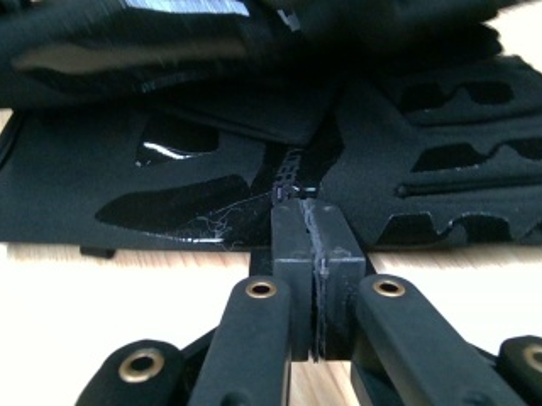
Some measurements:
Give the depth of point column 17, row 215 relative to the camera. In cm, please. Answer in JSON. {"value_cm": 12.5}
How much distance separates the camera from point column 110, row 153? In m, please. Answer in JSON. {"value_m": 0.135}
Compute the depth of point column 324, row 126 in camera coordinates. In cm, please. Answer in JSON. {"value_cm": 13.2}
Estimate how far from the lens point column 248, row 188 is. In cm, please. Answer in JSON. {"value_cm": 11.9}
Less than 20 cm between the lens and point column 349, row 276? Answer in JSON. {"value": true}
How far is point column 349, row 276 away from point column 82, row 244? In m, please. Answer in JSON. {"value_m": 0.086}
